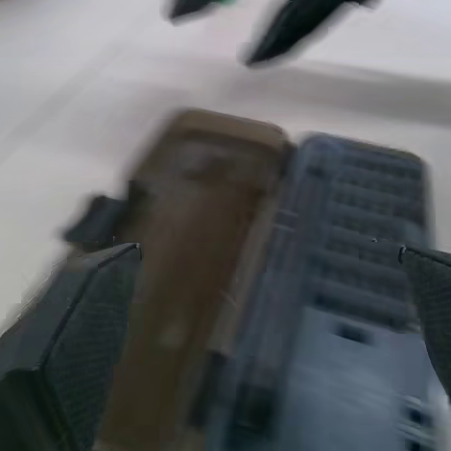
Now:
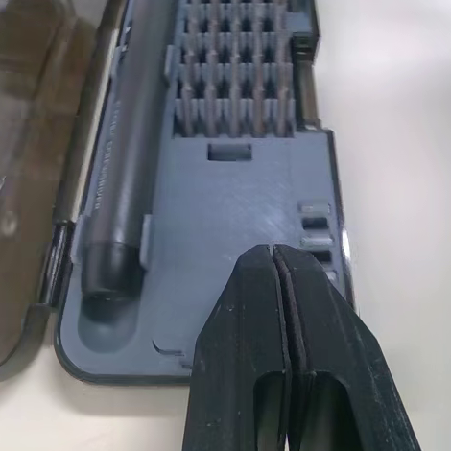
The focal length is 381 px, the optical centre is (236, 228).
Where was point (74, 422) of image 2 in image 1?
out of view
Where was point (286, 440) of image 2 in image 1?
out of view
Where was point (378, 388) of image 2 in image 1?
on the gripper
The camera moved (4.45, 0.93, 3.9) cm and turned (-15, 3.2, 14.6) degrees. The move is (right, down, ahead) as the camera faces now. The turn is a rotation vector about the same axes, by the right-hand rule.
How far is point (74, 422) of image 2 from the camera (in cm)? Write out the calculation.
Match in image 1: out of view, so can't triangulate
Depth by eye ≈ 11.0 cm
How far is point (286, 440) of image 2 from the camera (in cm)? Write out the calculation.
Match in image 1: out of view, so can't triangulate
Depth by eye ≈ 6.4 cm
